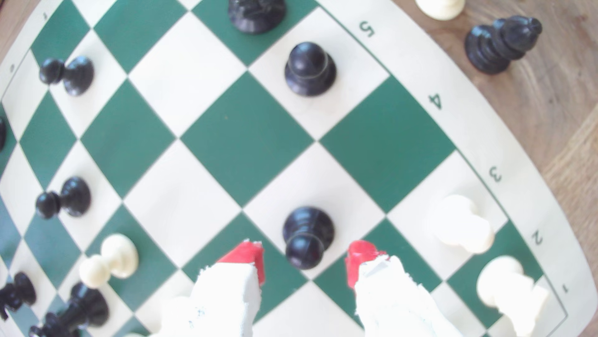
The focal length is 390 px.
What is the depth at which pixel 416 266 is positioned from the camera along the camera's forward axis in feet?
0.458

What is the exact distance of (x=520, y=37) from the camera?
0.322ft

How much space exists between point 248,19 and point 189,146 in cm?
5.2

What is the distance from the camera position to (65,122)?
0.455 ft

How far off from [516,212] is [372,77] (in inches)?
3.14

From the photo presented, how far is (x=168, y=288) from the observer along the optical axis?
0.143 m

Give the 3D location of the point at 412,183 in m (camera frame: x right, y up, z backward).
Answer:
(0.036, -0.002, -0.137)

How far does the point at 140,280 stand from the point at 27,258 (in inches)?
3.27

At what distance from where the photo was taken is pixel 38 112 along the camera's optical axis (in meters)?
0.139

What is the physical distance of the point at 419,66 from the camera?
13.4cm

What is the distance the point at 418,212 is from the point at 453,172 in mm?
20

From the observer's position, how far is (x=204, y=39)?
0.135 metres

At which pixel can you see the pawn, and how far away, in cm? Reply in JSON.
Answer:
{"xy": [307, 236], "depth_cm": 11.8}

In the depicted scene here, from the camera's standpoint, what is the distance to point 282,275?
0.463ft

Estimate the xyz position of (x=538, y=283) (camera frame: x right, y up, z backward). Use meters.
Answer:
(0.101, -0.048, -0.139)

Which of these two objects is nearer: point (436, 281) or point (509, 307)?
point (509, 307)
